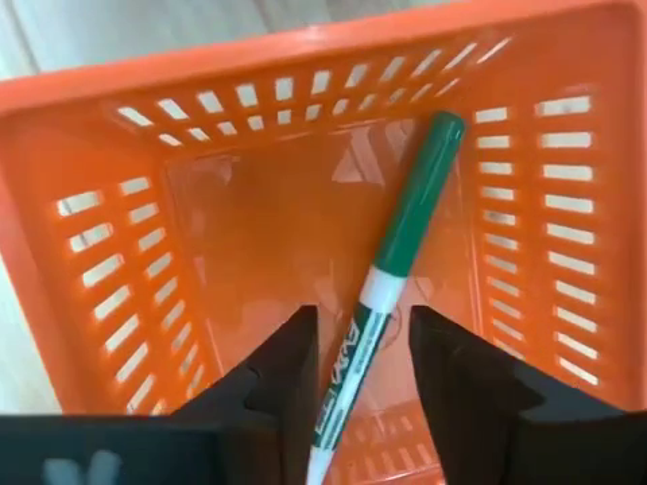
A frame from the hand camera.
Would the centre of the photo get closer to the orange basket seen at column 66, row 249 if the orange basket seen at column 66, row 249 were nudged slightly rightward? yes
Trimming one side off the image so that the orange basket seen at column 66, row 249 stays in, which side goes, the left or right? right
